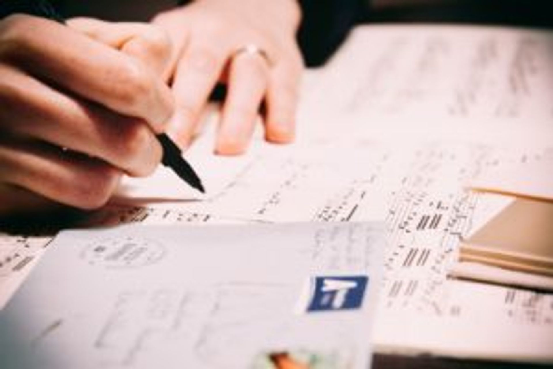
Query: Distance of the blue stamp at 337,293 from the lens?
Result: 37.3 centimetres, roughly.
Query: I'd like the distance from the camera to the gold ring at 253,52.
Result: That's 59.6 centimetres.
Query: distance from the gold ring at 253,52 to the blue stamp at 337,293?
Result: Around 25.4 centimetres, point to point.
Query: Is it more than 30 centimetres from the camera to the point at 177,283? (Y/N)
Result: Y.
